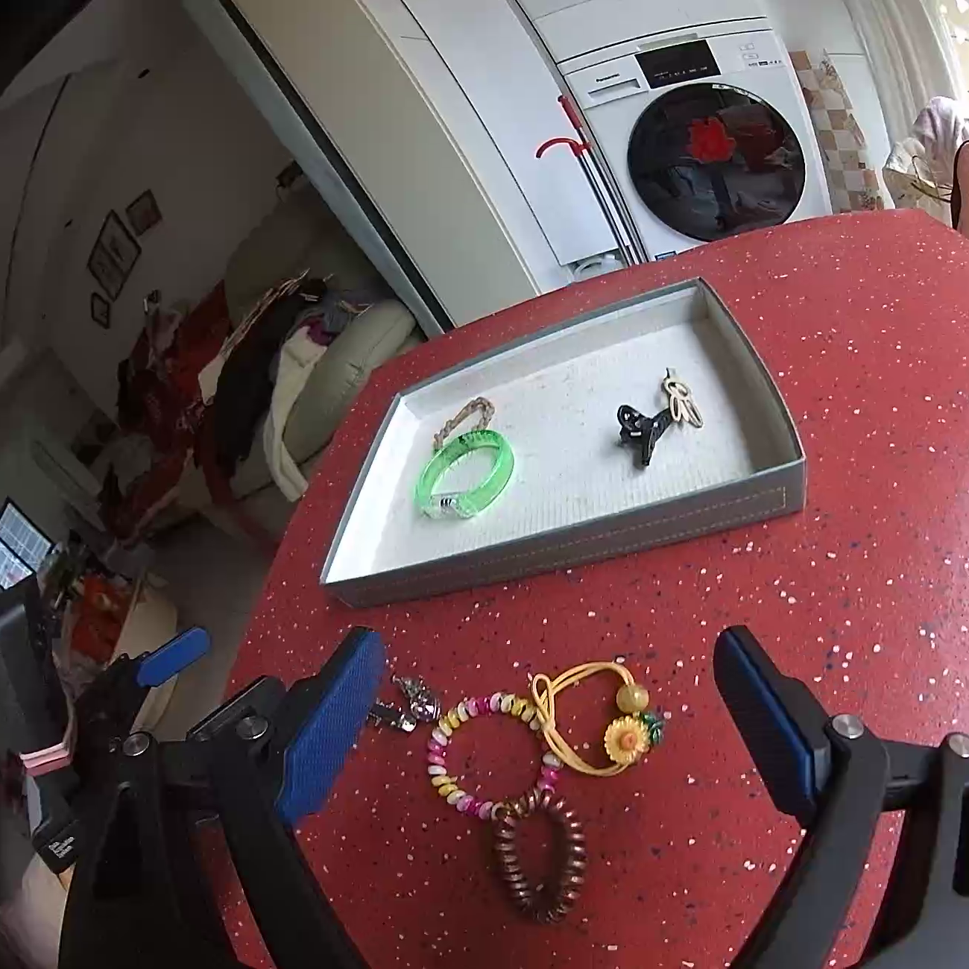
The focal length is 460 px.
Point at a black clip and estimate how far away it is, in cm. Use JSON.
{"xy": [639, 432], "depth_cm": 25.7}
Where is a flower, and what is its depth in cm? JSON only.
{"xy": [627, 738], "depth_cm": 16.1}
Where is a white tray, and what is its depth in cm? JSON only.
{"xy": [578, 499], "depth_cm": 26.4}
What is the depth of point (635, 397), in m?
0.30
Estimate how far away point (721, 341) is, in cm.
29.8
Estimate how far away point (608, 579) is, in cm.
22.7
